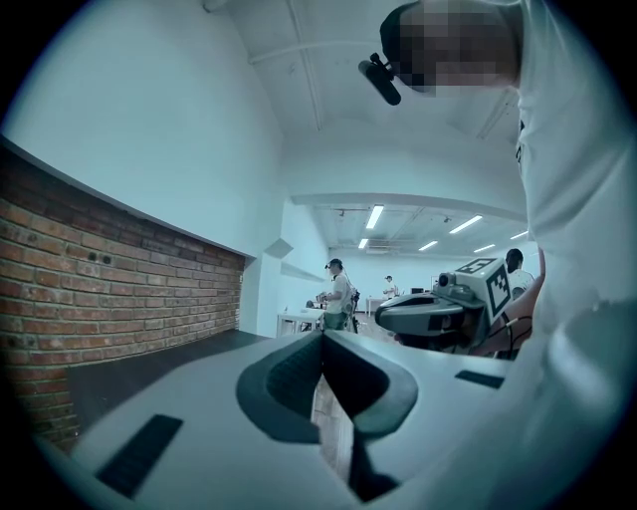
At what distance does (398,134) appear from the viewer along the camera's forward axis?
1.49 metres

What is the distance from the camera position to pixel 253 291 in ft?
4.22

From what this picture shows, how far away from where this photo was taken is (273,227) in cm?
136.1

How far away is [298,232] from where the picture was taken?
252.1cm

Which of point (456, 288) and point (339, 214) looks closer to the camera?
point (456, 288)

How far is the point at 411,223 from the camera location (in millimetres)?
3715

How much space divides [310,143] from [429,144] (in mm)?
1534

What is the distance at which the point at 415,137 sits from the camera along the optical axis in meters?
1.45

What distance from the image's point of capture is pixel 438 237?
162.84 inches

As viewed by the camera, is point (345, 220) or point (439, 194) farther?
point (345, 220)

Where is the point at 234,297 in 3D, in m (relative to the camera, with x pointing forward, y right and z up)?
(1.208, -0.750, -0.378)

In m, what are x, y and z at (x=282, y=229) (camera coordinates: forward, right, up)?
(1.380, -0.346, 0.236)

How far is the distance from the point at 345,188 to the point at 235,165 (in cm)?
103.8

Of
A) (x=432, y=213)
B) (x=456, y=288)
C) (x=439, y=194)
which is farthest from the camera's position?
(x=432, y=213)

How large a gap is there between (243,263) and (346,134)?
1.94m

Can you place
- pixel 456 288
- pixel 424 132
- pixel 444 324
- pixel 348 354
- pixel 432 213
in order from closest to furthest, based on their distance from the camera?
1. pixel 348 354
2. pixel 444 324
3. pixel 456 288
4. pixel 424 132
5. pixel 432 213

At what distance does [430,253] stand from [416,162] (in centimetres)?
420.8

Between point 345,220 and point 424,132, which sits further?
point 345,220

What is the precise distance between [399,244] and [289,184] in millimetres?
4221

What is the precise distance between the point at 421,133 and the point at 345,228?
10.271 feet

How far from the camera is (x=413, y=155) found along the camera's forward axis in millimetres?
1411

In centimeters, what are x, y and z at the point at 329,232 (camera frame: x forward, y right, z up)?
(472.0, 34.2, 70.0)

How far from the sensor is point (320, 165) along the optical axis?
61.44 inches
